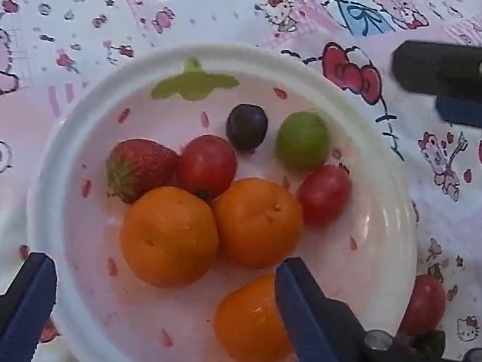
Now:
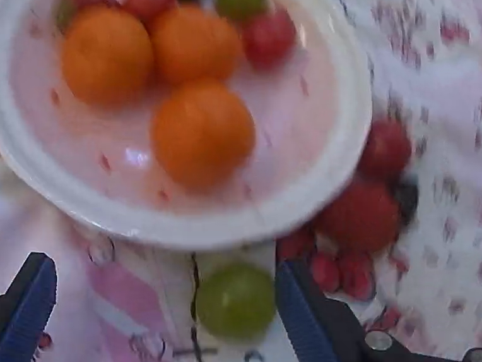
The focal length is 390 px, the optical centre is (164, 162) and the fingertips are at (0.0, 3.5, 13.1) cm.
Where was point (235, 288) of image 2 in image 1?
out of view
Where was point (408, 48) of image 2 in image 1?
[448, 173]
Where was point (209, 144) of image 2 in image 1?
[267, 335]
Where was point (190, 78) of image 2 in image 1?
[254, 263]
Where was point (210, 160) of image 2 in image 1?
[267, 345]
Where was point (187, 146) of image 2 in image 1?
[247, 336]
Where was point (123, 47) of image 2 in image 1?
[188, 237]
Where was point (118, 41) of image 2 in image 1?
[184, 230]
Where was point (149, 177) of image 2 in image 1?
[208, 351]
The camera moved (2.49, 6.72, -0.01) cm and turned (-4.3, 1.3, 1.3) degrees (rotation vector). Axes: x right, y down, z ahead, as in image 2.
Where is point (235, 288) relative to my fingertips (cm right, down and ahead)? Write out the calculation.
Same point in image 1: out of view, so can't triangulate
Estimated depth ≈ 13.9 cm
Right of the camera ≈ 2.7 cm
Down from the camera ≈ 4.7 cm
Offset = (right, down, depth) - fingertips = (2.7, 4.7, 13.9) - (0.0, 3.5, 13.1) = (2.7, 1.2, 0.8) cm
Between the fingers? maybe
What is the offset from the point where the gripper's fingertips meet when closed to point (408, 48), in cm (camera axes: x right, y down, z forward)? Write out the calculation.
Same point in image 1: (448, 173)
Lens distortion: too large to triangulate
Estimated depth ≈ 22.2 cm
Right of the camera ≈ 16.8 cm
Down from the camera ≈ -7.8 cm
Offset = (right, down, depth) - fingertips = (16.8, -7.8, 22.2) - (0.0, 3.5, 13.1) = (16.8, -11.3, 9.1) cm
Between the fingers? no
